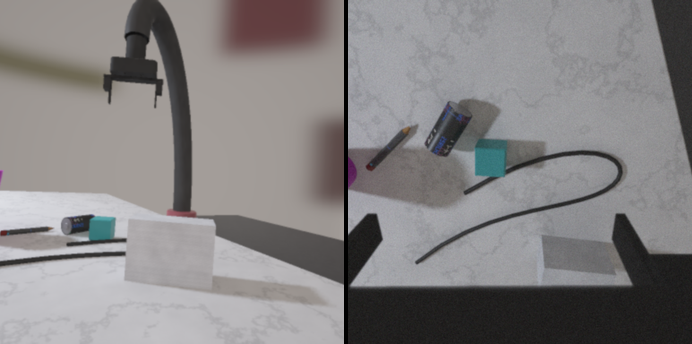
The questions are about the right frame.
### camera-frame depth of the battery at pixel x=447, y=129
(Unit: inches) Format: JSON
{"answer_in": 13.3}

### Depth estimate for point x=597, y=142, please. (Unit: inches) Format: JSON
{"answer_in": 14.8}

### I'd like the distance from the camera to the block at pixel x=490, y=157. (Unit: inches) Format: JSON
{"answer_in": 13.7}

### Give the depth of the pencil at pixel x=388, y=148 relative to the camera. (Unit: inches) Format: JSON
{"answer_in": 14.7}

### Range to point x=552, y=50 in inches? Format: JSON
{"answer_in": 13.0}

